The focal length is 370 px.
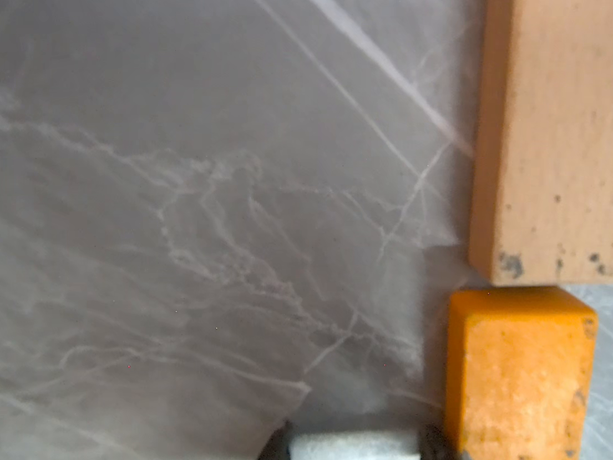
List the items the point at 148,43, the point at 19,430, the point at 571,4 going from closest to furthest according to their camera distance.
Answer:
the point at 571,4
the point at 148,43
the point at 19,430

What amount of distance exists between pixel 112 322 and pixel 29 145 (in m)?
0.040

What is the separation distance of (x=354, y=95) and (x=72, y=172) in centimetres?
6.2

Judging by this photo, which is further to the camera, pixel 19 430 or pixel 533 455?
pixel 19 430

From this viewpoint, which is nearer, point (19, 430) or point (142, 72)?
point (142, 72)

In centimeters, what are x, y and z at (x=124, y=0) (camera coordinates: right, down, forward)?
(-3.5, -4.2, 8.0)

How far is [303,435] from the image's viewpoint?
96mm

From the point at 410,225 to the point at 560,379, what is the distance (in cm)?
4.5

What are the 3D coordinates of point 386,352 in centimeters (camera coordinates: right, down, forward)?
(2.0, 2.8, 9.0)

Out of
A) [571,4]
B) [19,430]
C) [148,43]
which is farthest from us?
[19,430]

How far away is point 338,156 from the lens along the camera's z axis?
3.22 inches

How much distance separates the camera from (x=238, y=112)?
82 mm

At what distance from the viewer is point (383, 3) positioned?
7.5 centimetres

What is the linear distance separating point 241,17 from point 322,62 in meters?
0.018

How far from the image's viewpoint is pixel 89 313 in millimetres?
95

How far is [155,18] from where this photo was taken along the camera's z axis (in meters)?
0.080

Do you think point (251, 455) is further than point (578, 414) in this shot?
Yes

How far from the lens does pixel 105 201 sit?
0.291ft

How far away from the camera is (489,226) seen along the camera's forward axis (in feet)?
0.230

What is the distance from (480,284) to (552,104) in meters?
0.040

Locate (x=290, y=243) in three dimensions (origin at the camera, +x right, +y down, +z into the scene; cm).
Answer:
(-0.3, 0.3, 8.7)

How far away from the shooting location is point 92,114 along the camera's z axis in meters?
0.085
